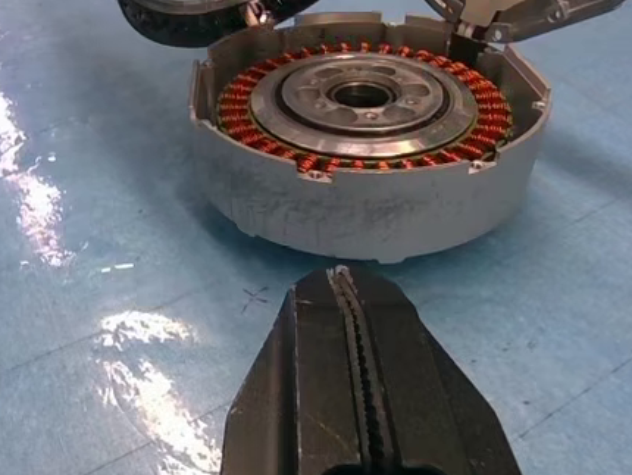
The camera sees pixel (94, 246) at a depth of 16 cm.
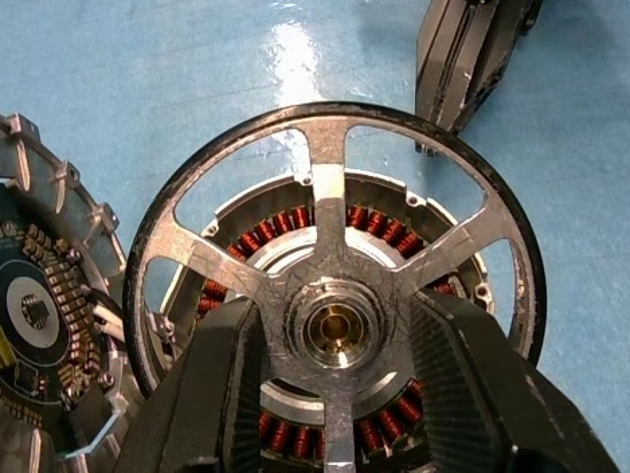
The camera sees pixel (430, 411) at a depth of 9 cm.
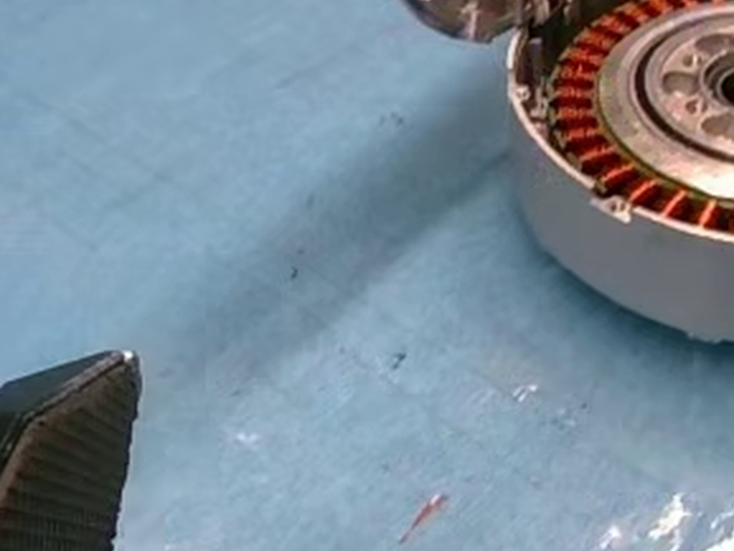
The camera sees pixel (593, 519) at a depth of 15 cm.
